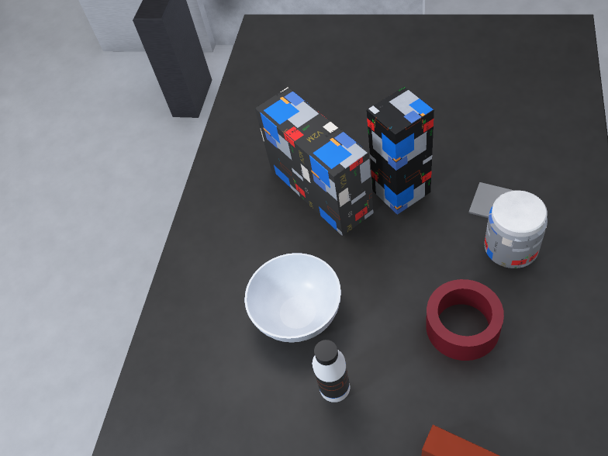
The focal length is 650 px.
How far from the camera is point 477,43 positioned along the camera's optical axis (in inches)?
51.95

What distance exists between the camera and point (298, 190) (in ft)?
3.724

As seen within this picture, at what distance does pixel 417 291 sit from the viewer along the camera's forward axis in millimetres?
1013

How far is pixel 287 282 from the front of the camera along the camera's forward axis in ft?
3.394

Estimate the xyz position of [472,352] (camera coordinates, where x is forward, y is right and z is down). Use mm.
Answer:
(916, 237, 175)

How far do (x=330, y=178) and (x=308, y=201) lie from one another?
157 mm

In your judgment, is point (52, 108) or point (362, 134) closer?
point (362, 134)

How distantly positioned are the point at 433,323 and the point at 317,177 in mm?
286

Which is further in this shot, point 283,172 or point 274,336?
point 283,172

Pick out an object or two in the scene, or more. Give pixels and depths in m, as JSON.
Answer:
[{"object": "bowl", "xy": [293, 297], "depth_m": 1.031}, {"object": "box", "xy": [401, 149], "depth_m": 0.976}, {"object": "jar", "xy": [516, 229], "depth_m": 0.936}]

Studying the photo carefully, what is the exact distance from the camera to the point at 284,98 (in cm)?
107.3

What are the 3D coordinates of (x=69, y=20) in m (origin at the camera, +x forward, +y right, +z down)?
(2.626, -0.945, -0.836)

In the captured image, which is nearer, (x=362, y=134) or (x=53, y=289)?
(x=362, y=134)

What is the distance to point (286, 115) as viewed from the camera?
3.444 ft

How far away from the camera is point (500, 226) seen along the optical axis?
0.947 m

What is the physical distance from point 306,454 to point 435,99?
2.307 ft

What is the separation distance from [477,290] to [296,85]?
593 millimetres

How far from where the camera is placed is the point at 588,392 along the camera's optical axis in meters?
0.889
